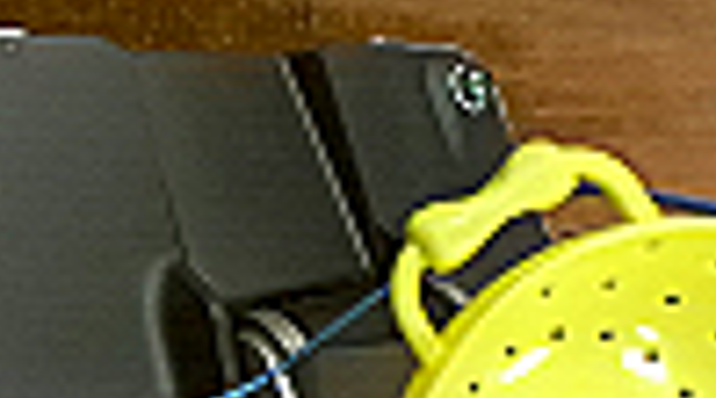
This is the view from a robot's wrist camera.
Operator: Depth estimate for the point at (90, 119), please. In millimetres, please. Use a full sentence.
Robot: Seen from the camera, the point at (90, 119) lies at a depth of 462 mm.
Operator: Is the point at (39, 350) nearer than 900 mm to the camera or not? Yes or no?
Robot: Yes.
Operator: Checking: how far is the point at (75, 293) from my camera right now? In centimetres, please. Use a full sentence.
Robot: The distance between the lens and the point at (75, 293) is 41.4 cm.
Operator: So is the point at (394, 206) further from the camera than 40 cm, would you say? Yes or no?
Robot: Yes.
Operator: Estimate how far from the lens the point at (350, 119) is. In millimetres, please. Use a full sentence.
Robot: The point at (350, 119) sits 621 mm from the camera.
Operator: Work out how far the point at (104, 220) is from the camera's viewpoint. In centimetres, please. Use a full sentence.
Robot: The point at (104, 220) is at a depth of 44.0 cm.
